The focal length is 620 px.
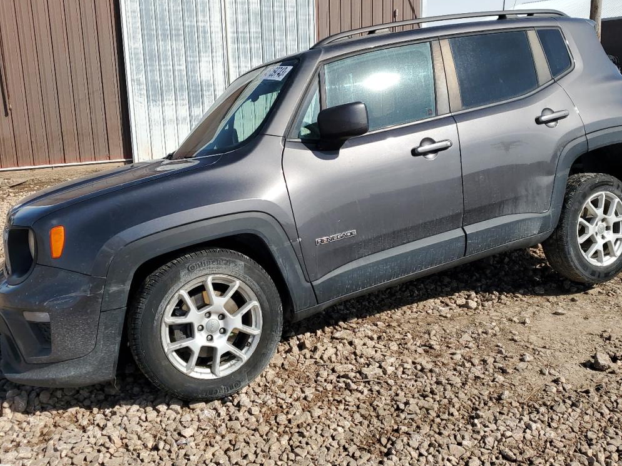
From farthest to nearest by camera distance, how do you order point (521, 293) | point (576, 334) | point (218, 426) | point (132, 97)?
point (132, 97) > point (521, 293) > point (576, 334) > point (218, 426)

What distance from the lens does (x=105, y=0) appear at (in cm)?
1007

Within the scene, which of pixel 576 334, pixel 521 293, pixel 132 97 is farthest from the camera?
pixel 132 97

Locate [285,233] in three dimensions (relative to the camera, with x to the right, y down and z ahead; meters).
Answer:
(-0.13, 0.00, 3.26)

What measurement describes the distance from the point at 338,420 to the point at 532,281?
2.24 meters

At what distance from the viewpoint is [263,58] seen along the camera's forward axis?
36.9ft

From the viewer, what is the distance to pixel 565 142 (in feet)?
13.1

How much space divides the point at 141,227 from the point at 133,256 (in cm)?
14

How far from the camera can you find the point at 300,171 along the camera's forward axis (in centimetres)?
332

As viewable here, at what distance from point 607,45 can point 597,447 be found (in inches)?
1210

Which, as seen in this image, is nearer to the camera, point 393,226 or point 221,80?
point 393,226

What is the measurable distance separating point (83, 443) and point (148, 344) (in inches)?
21.7

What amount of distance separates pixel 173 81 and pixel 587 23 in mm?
7826

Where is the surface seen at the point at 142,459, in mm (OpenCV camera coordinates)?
(-766, 1028, 2856)

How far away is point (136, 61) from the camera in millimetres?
10393

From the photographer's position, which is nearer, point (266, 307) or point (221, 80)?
point (266, 307)

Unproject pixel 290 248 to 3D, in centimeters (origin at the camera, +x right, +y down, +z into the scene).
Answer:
(-11, 8, 329)

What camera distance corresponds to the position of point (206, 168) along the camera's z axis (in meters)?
3.26

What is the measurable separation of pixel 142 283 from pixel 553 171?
8.72 feet

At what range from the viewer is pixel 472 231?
381 cm

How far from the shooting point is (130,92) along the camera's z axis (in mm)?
10435

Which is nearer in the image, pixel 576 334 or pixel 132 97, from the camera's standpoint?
pixel 576 334

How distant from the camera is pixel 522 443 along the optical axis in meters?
2.74
